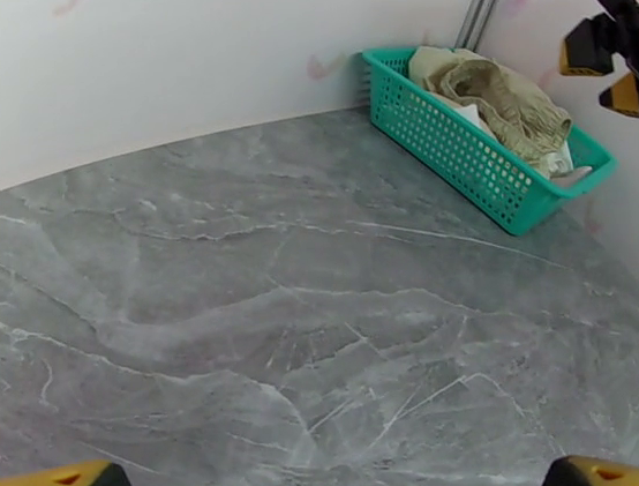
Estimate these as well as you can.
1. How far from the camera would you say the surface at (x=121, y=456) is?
28.5 cm
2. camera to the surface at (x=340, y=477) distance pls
31.4 cm
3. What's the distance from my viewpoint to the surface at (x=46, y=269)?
38.0 cm
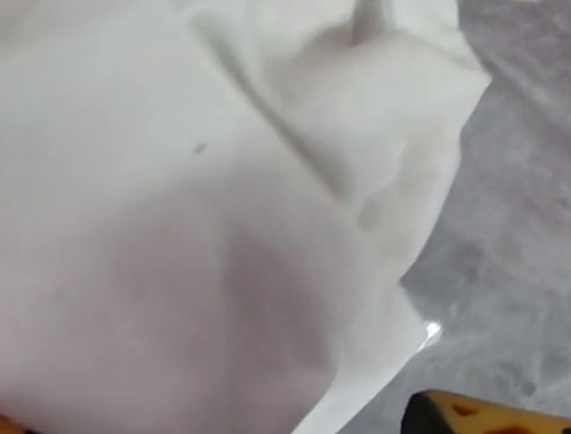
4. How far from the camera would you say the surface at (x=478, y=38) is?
15.5 cm
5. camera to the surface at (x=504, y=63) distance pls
15.9 cm
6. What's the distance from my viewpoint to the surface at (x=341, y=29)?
12.9 cm
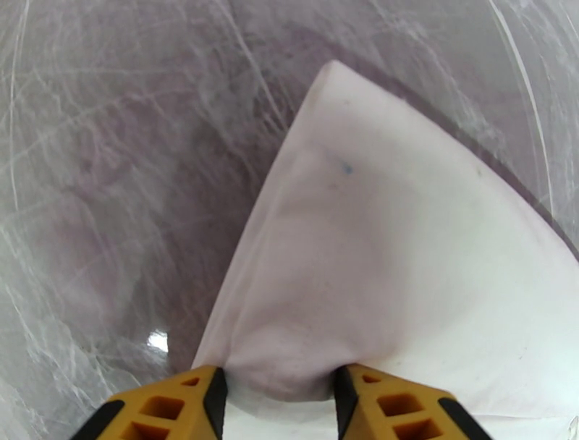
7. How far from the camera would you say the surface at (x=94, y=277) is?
8.5 cm
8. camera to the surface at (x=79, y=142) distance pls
7.8 cm
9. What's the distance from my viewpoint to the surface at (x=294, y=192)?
8.6 cm
